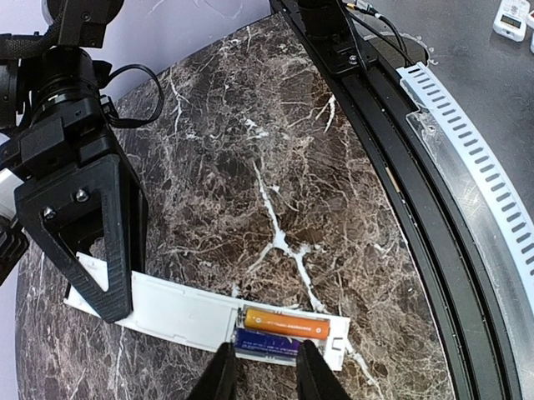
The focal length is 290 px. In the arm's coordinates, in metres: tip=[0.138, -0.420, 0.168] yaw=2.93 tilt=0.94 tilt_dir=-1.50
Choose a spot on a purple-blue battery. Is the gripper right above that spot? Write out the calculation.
Purple-blue battery: pixel (251, 341)
Spot straight below the gripper: (295, 347)
Error right in the picture: about -0.019 m
Error up in the picture: about 0.003 m
Picture right, in the arm's axes = (cos(yaw), sin(yaw)) = (cos(2.93), sin(2.93)) = (-0.978, 0.210)
Picture up, in the arm's axes = (-sin(yaw), cos(yaw)) = (-0.210, -0.978)
Move = error right * picture right + error up * picture up = -0.019 * (-0.978, 0.210) + 0.003 * (-0.210, -0.978) = (0.018, -0.007) m
Goal = tip + move = (0.138, -0.420) + (0.018, -0.007) = (0.156, -0.427) m
Length of the move = sqrt(0.018^2 + (-0.007)^2) = 0.019 m
Lined up (within 0.02 m)? 0.019 < 0.02, so yes
